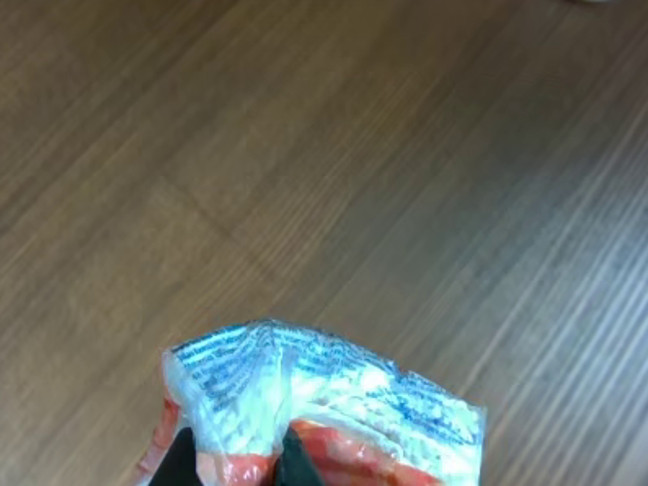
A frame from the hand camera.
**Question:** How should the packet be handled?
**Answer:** It should be gripped gently so that the thin plastic does not tear.

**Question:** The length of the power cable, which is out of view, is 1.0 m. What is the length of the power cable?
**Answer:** The power cable is 1.0 m long.

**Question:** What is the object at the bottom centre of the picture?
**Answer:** A crumpled plastic packet

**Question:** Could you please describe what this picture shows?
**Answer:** The picture shows a crumpled red, white and blue plastic packet at the tips of a dark gripper, above a brown wood-grain surface.

**Question:** Is the point at (359, 459) further back in the scene than the point at (501, 247)?
**Answer:** no

**Question:** Please tell me the depth of the point at (279, 119) as seen from the camera. (Unit: cm)
**Answer:** 34.2

**Question:** If you measured from the camera, would the point at (115, 57) or the crumpled red-and-white packet at (332, 432) be closer?
**Answer:** crumpled red-and-white packet at (332, 432)

